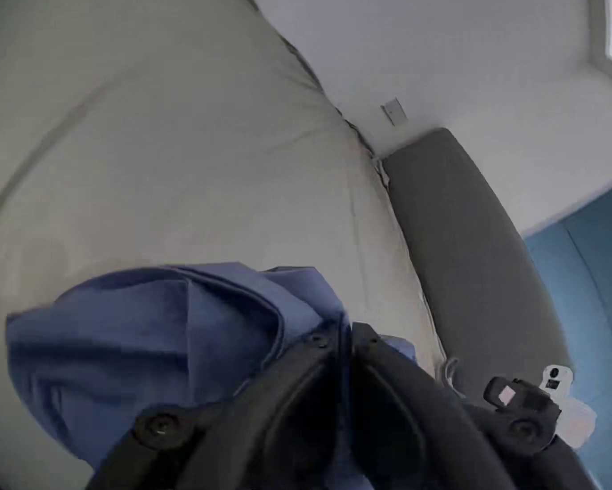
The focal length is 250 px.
The surface at (391, 157) or the surface at (269, 171): which one is farther away from the camera?
(a) the surface at (269, 171)
(b) the surface at (391, 157)
(b)
Is the surface at (429, 40) farther from the camera than the surface at (365, 106), or is it the other way around?
(a) the surface at (429, 40)
(b) the surface at (365, 106)
(b)
Under 30 cm from the camera, the surface at (243, 9)?
(a) No
(b) Yes
(a)
Distance, the surface at (269, 171) to the surface at (365, 106)?
(a) 161.5 cm
(b) 66.7 cm
(c) 103.8 cm
(d) 42.9 cm
(c)
Range to the surface at (537, 79)?
(a) 190.8 cm
(b) 39.8 cm
(c) 87.2 cm
(d) 417.7 cm
(c)
Find the distance between the surface at (429, 40) and the surface at (391, 157).
(a) 73.7 cm
(b) 734.5 cm
(c) 341.3 cm
(d) 158.6 cm
(a)
